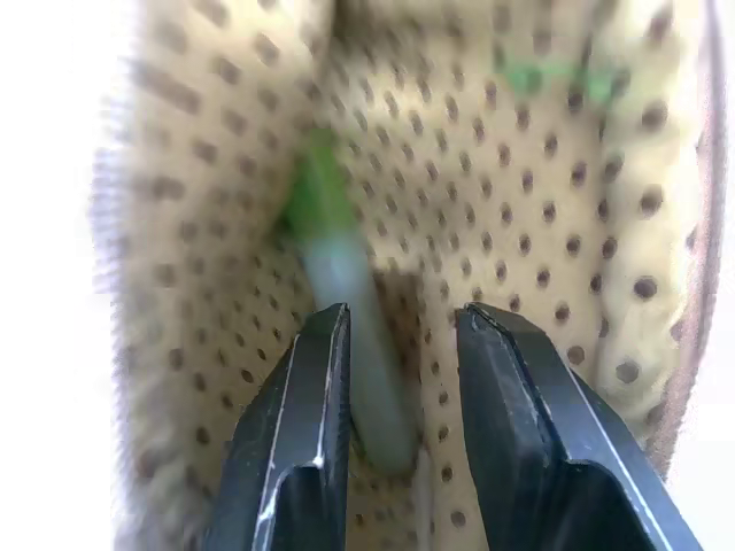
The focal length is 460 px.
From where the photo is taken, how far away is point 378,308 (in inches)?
4.75

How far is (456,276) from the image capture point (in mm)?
119

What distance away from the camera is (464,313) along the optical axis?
89 mm

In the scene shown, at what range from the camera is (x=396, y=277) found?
0.121m

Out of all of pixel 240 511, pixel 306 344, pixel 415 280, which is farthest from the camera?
pixel 415 280

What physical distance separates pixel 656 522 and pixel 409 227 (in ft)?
0.293

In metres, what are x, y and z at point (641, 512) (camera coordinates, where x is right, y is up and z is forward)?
(0.033, -0.028, 0.053)

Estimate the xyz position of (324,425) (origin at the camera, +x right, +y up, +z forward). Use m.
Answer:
(-0.005, -0.021, 0.062)

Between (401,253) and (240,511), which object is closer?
(240,511)

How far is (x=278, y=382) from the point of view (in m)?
0.070

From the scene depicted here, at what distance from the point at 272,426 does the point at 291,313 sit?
64 mm

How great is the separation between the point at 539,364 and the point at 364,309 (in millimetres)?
56

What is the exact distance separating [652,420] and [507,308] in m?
0.041

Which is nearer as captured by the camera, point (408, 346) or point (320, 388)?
point (320, 388)

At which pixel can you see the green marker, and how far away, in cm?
[345,286], 12.0 cm

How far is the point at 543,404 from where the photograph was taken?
6.3cm

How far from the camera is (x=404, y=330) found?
0.123 meters

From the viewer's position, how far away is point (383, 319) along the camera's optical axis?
0.400 ft
